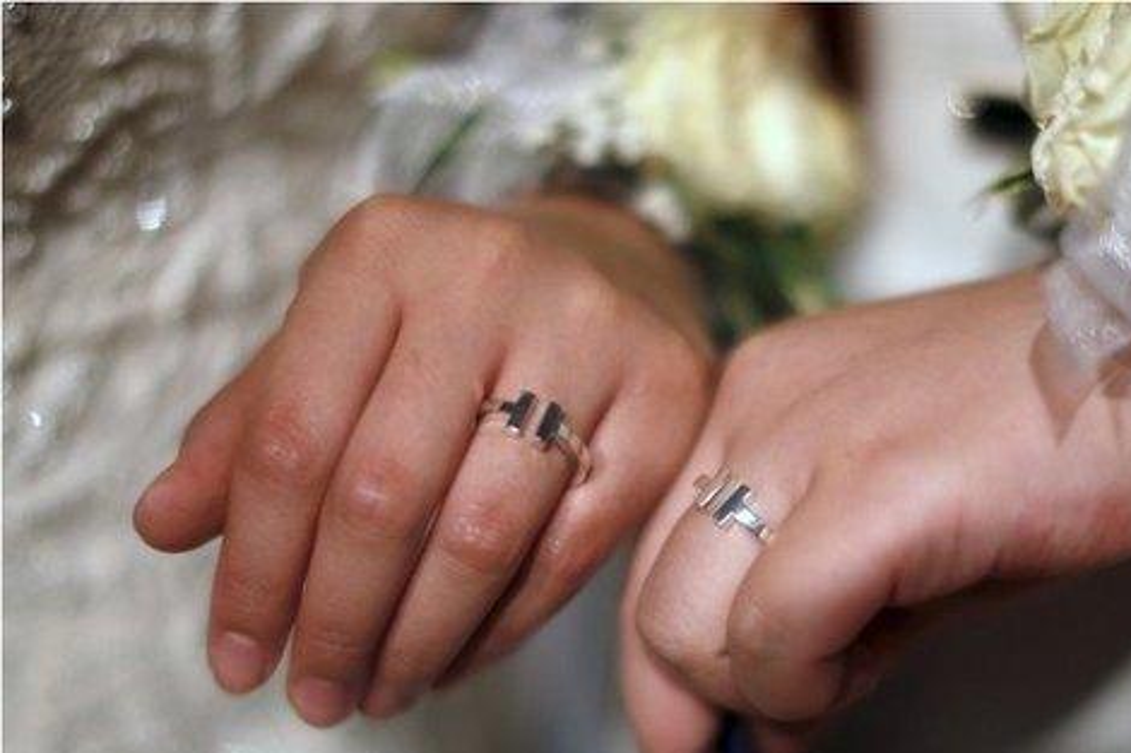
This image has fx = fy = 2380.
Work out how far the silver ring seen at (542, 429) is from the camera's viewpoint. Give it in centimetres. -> Around 41.0cm.
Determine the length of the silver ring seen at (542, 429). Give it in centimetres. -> Around 2.1cm.
